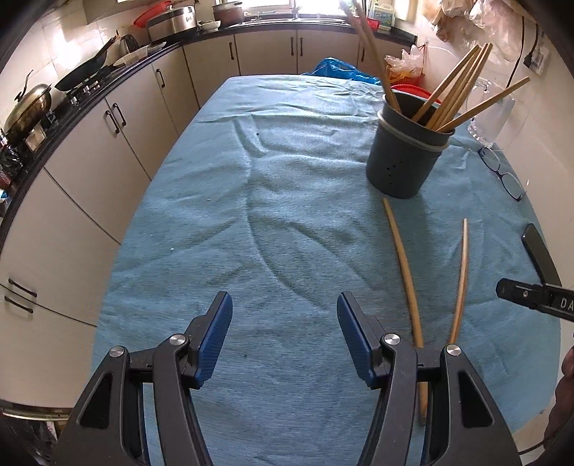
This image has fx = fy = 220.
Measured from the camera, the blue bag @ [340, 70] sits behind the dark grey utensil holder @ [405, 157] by 44.4 centimeters.
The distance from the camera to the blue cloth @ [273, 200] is 23.0 centimeters.
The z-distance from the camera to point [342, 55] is 93.8 centimeters.
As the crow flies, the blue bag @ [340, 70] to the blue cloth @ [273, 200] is 74.4 centimeters.
